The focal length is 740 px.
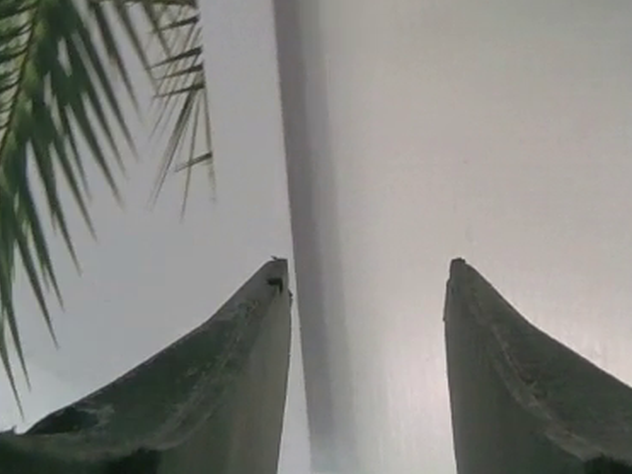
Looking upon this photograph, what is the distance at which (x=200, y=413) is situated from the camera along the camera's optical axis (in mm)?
79

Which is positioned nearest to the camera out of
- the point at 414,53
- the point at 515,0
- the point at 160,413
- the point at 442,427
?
the point at 160,413

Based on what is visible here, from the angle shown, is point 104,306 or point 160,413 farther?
point 104,306

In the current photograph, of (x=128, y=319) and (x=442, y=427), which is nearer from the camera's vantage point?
(x=128, y=319)

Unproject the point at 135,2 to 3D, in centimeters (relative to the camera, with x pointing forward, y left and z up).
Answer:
(21.4, 5.2, 6.8)

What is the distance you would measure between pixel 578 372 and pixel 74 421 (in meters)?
0.059

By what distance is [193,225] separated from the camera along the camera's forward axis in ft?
0.747

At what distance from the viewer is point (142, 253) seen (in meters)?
0.227

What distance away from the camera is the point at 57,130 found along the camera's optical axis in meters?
0.215

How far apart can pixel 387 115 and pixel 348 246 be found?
0.165ft

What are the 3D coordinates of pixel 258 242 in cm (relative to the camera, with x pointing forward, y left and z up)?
(23.0, 1.7, -0.2)

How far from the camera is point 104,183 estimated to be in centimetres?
22.1

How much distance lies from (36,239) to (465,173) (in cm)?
12.8

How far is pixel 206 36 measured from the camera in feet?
0.721

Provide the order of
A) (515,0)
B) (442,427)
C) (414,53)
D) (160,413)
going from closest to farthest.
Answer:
1. (160,413)
2. (515,0)
3. (414,53)
4. (442,427)

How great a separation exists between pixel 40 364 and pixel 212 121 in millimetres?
87

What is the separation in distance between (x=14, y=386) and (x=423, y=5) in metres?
0.166

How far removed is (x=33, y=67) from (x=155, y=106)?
0.114 feet

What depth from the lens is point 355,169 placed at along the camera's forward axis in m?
0.251

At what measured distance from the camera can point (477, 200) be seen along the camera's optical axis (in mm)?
225

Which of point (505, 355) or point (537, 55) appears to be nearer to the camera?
point (505, 355)

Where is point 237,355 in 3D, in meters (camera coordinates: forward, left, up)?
(0.097, 0.010, -0.015)

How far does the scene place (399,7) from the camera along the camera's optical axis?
0.738 ft
